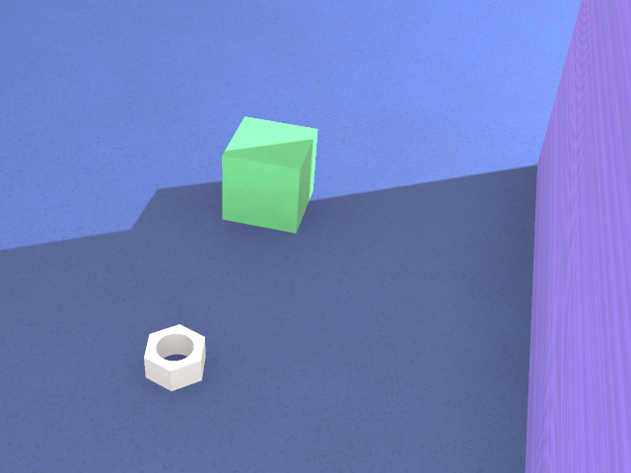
**Question:** In three-dimensional space, how far apart are the nut located at (175, 345) and the cube located at (268, 173) in mm?
**Answer:** About 84 millimeters

**Question:** Give the range difference of the cube located at (268, 173) relative to pixel (615, 458). Report lengths in mm.
**Answer:** About 180 millimeters

**Question:** In this picture, how far from the camera is the nut located at (175, 345) in mm?
**Answer:** About 298 millimeters

**Question:** Which has the larger distance to the camera, pixel (547, 338) or pixel (570, 81)?
**Answer:** Pixel (570, 81)

**Question:** What's the camera depth reading for pixel (18, 324) in mm?
**Answer:** About 308 millimeters

**Question:** In this image, which is closer: pixel (82, 335) or pixel (261, 202)?
**Answer:** Pixel (82, 335)

